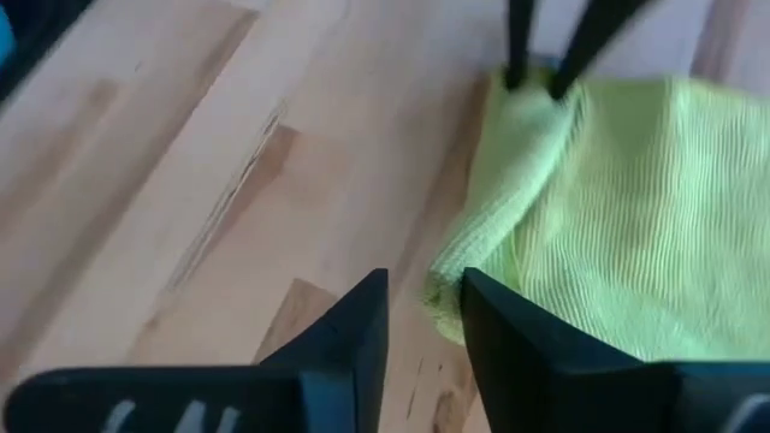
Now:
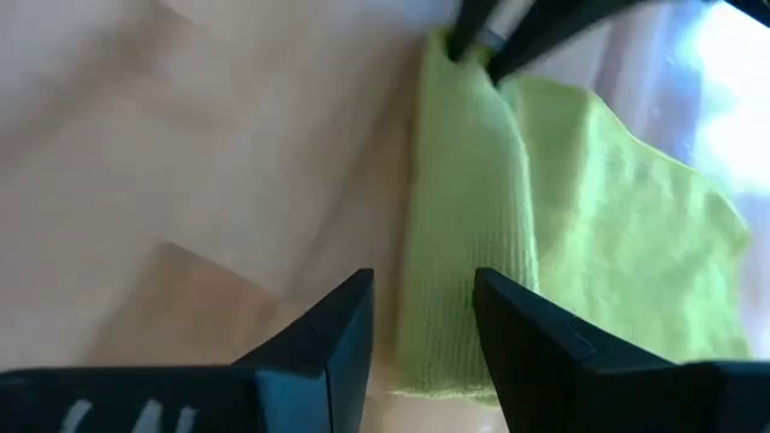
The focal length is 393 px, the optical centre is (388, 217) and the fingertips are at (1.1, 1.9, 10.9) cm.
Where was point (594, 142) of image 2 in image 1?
[688, 125]
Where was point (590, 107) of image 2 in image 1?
[675, 92]
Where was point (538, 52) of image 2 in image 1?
[590, 56]
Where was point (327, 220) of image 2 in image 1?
[406, 250]
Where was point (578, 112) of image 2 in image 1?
[661, 100]
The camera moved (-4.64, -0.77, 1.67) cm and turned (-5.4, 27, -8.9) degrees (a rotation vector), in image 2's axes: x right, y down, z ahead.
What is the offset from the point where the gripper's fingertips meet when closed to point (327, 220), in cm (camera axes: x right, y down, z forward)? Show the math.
Same point in image 1: (406, 250)
Lens distortion: small
Without the rotation = (406, 250) rotated by (5.4, -27, 8.9) degrees = (208, 201)
Disparity in x = 208 − 327 = -119 px
Pixels from centre = 208 − 388 = -180 px
Depth = (focal length × move right − pixels from centre × move ahead) / disparity = (393 × (-4.64) − (-180) × 1.67) / (-119) = (-1823.52 − (-300.6)) / (-119) = -1522.92 / (-119) = 12.8 cm
Right of the camera = (x − centre x) × depth / focal length = (327 − 388) × 12.8 / 393 = -2.0 cm
Down from the camera = (y − centre y) × depth / focal length = (220 − 217) × 12.8 / 393 = 0.1 cm
Offset = (right, down, depth) − fingertips = (-2.0, 0.1, 12.8) − (1.1, 1.9, 10.9) = (-3.1, -1.8, 1.9) cm
If I closed now, would that point be between the fingertips? no
